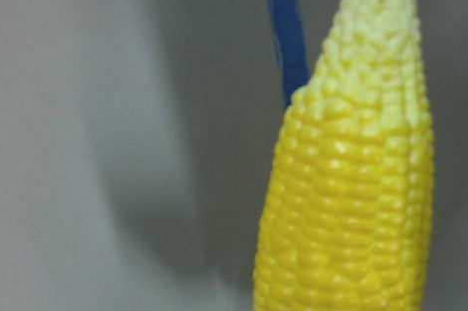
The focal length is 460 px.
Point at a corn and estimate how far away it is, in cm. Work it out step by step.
Position in the image: (344, 230)
Endpoints: (271, 176), (430, 193)
Size in pixels = √((430 − 271)² + (193 − 176)²) = 160 px
True size ≈ 4.0 cm
Distance = focal length × true size / size in pixels = 460 × 4.0 / 160 = 11.5 cm
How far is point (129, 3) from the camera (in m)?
0.162
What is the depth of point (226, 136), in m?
0.174
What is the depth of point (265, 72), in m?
0.169
